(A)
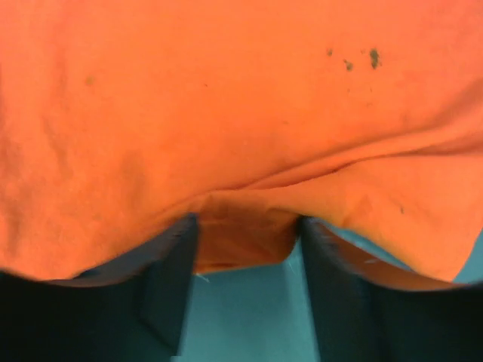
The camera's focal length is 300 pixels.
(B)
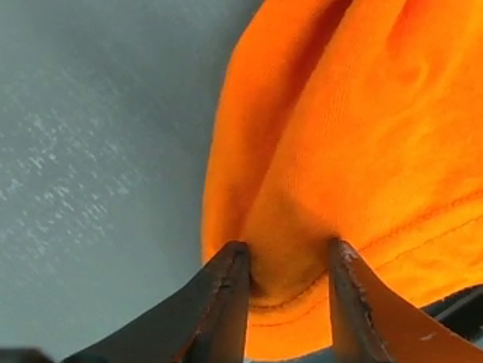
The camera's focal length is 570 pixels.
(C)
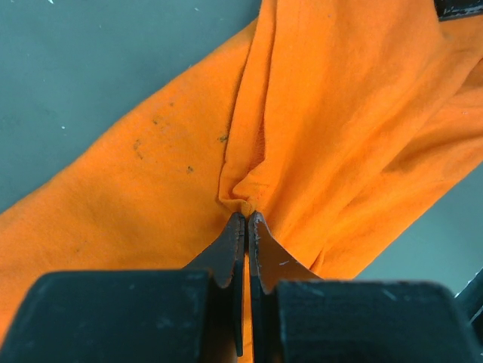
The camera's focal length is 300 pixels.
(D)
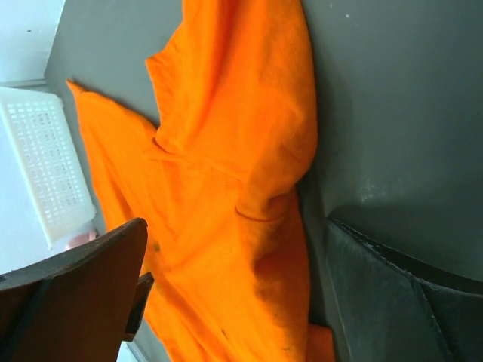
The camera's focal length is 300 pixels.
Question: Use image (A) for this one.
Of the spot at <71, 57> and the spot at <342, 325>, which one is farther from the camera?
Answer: the spot at <71, 57>

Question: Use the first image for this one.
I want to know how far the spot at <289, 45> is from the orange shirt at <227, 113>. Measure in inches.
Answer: 2.3 inches

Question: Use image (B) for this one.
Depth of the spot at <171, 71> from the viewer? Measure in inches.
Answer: 5.9 inches

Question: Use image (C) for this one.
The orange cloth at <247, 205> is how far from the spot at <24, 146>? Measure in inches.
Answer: 4.7 inches

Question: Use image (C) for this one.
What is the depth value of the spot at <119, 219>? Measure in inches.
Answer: 5.9 inches

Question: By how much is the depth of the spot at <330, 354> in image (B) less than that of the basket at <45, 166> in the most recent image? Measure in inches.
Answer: 15.6 inches

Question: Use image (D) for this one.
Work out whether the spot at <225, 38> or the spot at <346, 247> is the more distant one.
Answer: the spot at <225, 38>

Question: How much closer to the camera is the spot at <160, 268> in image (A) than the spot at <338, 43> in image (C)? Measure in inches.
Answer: 3.1 inches

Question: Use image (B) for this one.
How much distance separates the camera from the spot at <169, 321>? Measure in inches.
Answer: 3.7 inches

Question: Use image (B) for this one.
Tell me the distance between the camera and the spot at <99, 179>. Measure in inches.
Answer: 6.4 inches

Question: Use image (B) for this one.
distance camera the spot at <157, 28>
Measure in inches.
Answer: 5.8 inches

